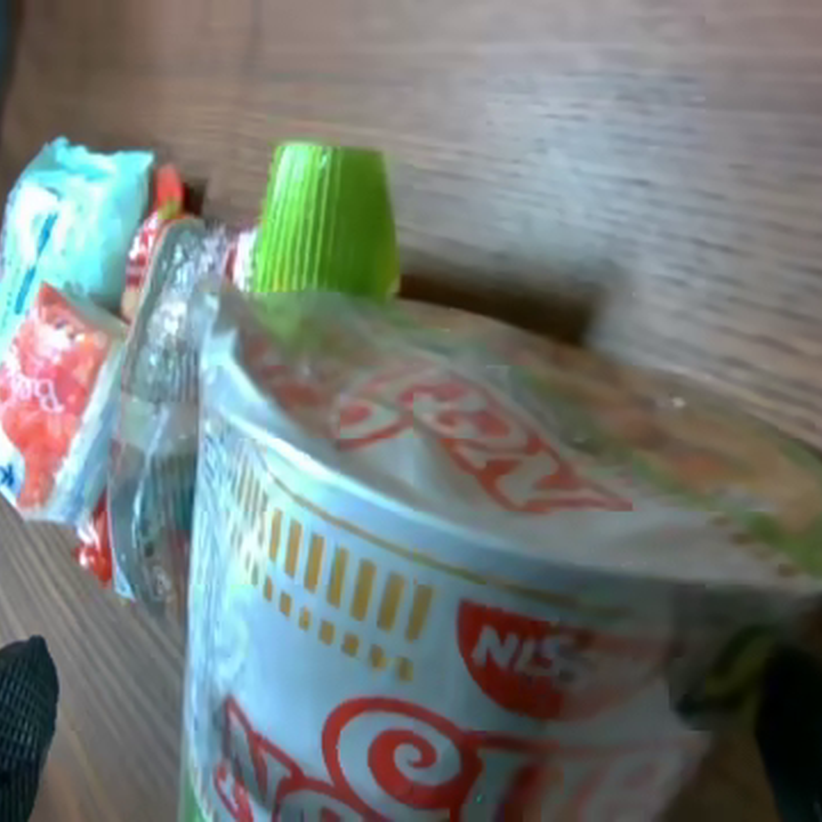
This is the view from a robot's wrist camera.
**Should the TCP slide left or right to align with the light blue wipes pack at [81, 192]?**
It's left for the light blue wipes pack at [81, 192].

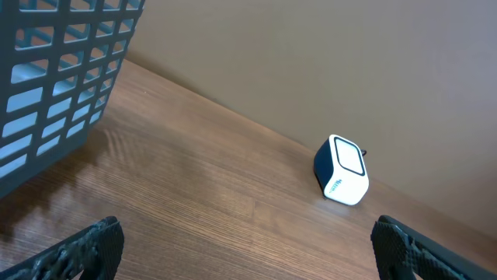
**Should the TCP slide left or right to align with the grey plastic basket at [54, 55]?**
It's left for the grey plastic basket at [54, 55].

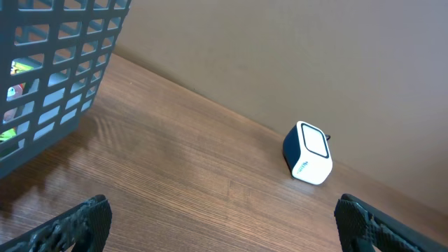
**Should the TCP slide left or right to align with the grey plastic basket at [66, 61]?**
It's left for the grey plastic basket at [66, 61].

